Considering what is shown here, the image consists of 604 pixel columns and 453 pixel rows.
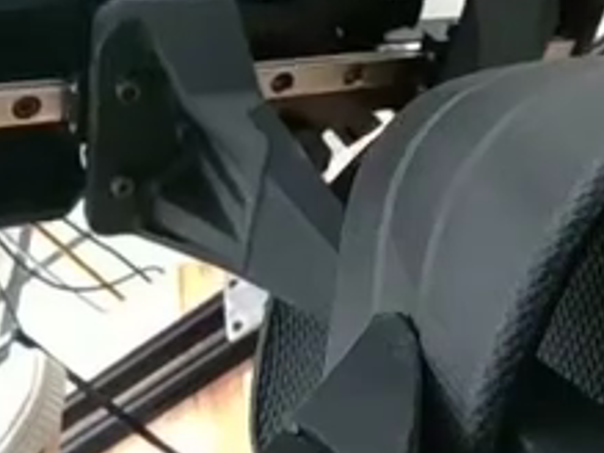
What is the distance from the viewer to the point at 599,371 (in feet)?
0.467

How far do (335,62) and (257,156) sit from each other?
0.051 m

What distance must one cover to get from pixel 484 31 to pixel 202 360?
21.57 inches

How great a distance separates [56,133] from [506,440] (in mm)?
141

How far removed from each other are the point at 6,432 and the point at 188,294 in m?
0.337

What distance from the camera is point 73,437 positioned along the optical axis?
2.459 feet

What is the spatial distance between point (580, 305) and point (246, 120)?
0.236ft

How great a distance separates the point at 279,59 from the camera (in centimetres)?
20.9

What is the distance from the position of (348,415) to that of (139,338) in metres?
0.761

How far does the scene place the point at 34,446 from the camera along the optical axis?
1.657 ft

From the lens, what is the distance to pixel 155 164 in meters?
0.190

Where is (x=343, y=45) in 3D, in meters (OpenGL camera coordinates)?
(0.010, 0.044, -0.218)

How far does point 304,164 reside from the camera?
173mm

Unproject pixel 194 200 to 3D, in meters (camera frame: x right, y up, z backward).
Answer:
(-0.022, 0.006, -0.189)

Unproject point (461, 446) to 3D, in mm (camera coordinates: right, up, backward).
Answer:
(15, -21, -84)

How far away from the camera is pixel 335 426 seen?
0.247ft

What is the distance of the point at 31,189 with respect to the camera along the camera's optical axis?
19.4cm

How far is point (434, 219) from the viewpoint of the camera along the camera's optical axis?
0.340 feet
